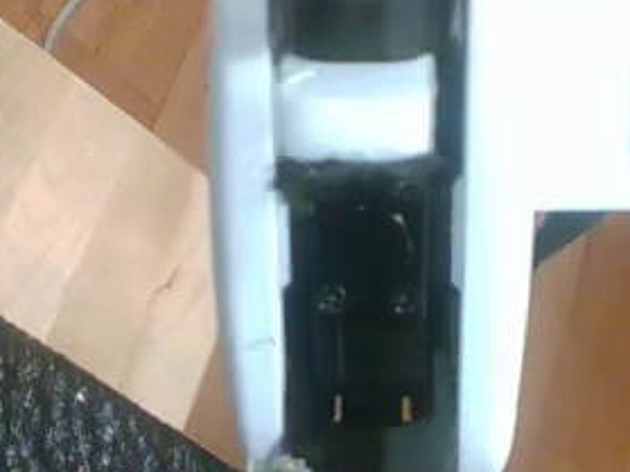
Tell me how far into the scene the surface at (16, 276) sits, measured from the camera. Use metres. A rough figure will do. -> It's about 0.64 metres away.
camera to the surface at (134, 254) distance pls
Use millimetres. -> The camera is 692 millimetres from the surface at (134, 254).
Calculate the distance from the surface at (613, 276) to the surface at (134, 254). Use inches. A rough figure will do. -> roughly 70 inches
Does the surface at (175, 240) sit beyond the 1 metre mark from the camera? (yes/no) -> no
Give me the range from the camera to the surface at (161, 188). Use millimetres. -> Close to 713 millimetres.
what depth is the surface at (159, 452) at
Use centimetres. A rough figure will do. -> It's 56 centimetres away.
